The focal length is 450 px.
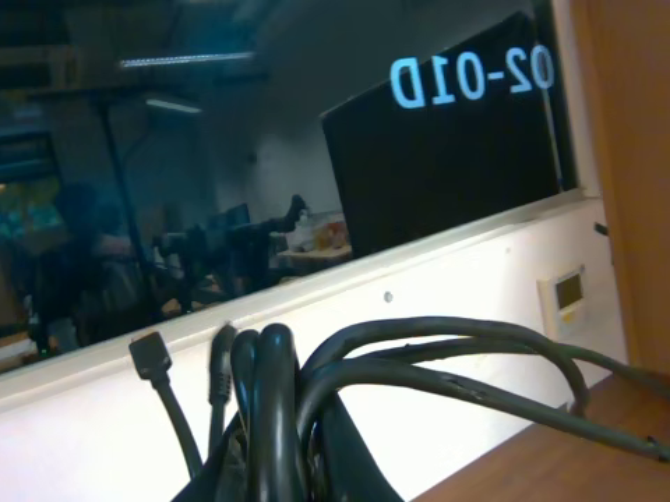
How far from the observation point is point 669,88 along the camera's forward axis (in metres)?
0.84

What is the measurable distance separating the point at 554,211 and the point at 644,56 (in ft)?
1.02

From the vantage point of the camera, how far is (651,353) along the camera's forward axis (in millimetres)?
967

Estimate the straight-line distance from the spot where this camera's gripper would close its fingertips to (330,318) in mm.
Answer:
573

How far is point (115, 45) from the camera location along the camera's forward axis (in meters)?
0.57

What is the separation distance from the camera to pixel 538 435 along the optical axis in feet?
2.76

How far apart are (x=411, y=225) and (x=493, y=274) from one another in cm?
17.2

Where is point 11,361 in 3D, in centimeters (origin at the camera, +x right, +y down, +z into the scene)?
(-38.8, 13.3, 51.3)

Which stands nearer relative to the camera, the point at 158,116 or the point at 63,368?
the point at 63,368

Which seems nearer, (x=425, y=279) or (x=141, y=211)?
(x=141, y=211)

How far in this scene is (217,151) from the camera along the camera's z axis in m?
0.64

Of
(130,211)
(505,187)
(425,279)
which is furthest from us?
(505,187)

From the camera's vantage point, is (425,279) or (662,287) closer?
(425,279)

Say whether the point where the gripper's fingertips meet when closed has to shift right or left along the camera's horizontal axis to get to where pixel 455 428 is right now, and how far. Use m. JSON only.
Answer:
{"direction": "right", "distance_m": 0.211}

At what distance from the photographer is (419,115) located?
81.2 cm

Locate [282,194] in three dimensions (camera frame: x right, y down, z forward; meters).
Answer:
(-0.081, -0.086, 0.688)

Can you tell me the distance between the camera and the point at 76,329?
0.55 meters

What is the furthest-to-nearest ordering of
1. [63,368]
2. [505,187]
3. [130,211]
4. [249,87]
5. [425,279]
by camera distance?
1. [505,187]
2. [425,279]
3. [249,87]
4. [130,211]
5. [63,368]

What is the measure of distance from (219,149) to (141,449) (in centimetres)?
40.7

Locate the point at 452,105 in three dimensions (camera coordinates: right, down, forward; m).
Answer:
(0.215, -0.268, 0.849)

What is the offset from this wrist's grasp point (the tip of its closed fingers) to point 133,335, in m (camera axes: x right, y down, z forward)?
(-0.248, 0.073, 0.462)

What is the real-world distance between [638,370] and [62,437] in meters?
1.06

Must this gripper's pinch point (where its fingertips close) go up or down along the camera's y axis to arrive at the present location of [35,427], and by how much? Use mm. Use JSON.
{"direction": "down", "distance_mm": 160}

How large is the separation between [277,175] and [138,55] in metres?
0.25

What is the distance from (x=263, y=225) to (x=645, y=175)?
2.449ft

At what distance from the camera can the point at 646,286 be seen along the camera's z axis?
94.6cm

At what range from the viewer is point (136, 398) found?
1.720 feet
